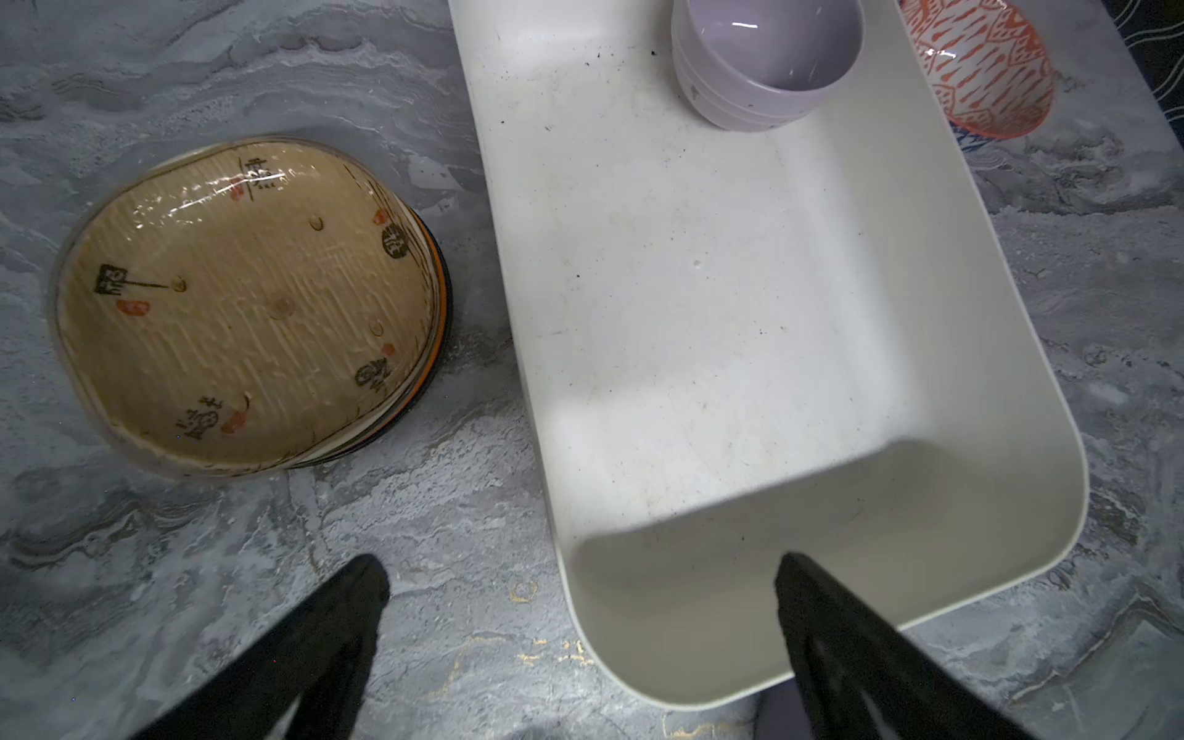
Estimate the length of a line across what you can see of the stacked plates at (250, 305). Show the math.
Real size ≈ 15.1 cm
Opposite edges: (187, 154), (315, 462)
Apparent size = √((315 − 187)² + (462 − 154)²) = 334 px
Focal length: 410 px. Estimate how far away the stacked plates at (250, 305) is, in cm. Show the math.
Distance = focal length × real size ÷ apparent size = 410 × 15.1 ÷ 334 = 18.5 cm
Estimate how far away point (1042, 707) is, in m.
0.248
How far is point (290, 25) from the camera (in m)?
0.268
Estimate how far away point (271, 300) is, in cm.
20.7
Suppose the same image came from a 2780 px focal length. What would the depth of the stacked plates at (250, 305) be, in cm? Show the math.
Distance = focal length × real size ÷ apparent size = 2780 × 15.1 ÷ 334 = 125.7 cm
